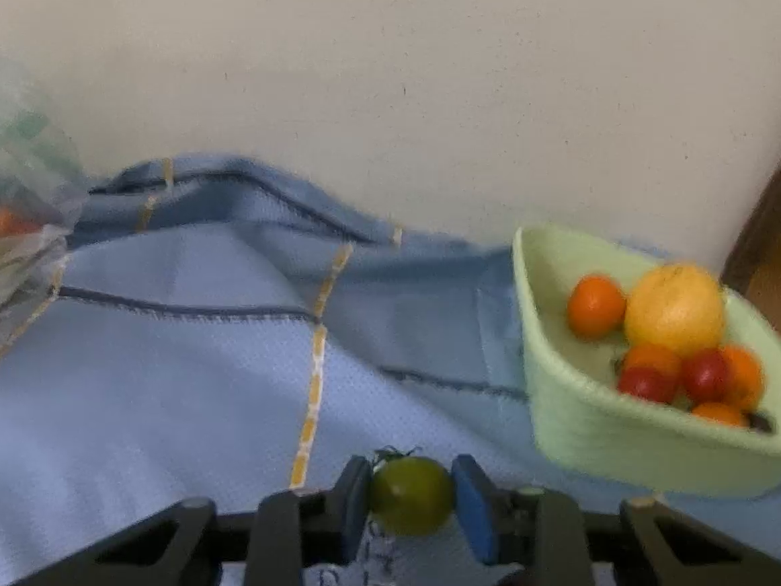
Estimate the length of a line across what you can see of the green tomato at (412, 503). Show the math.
Actual size ≈ 2.5 cm
Endpoints: (412, 457), (412, 535)
Size in the image = 535 − 457 = 78 px
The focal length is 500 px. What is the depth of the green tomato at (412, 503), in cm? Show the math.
Distance from the camera = focal length × actual size / size in the image = 500 × 2.5 / 78 = 16.0 cm
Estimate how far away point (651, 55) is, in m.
0.25
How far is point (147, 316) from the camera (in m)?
0.22
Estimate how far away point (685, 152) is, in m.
0.29
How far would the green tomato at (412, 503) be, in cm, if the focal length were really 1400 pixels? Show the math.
Distance from the camera = focal length × actual size / size in the image = 1400 × 2.5 / 78 = 44.9 cm
